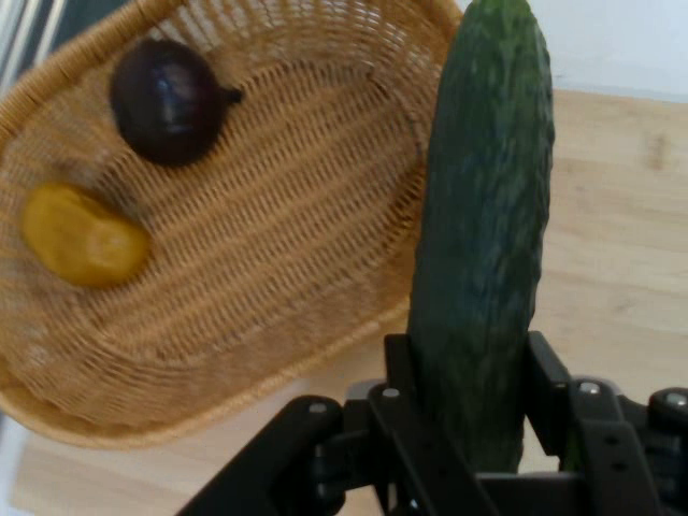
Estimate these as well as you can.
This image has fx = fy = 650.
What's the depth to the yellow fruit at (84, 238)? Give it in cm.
42.0
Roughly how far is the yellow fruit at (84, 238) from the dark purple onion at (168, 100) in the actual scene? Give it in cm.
10.5
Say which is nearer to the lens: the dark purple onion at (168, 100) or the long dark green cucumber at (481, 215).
long dark green cucumber
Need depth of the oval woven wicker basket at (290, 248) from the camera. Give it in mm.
438
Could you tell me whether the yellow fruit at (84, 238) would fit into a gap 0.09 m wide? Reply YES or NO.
YES
